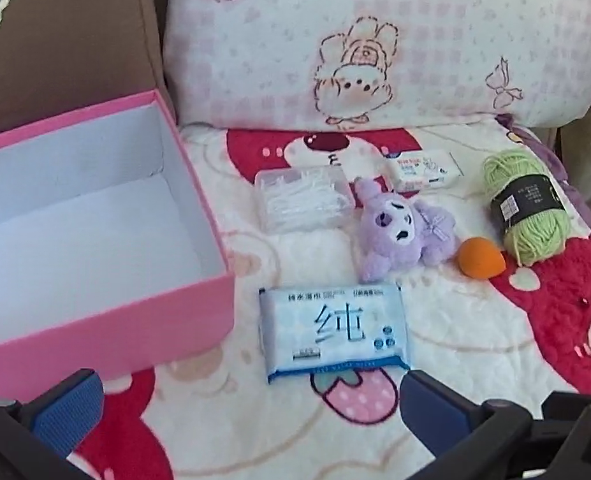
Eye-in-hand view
**which is nearer, the wet-wipe pack at (x=333, y=333) or the cartoon-print blanket at (x=285, y=259)**
Pretty sure it's the wet-wipe pack.

**which is nearer, the spot at (x=201, y=169) or the spot at (x=256, y=429)**
Pretty sure it's the spot at (x=256, y=429).

**which is nearer, the pink box at (x=39, y=310) or the spot at (x=418, y=101)**
Pretty sure it's the pink box at (x=39, y=310).

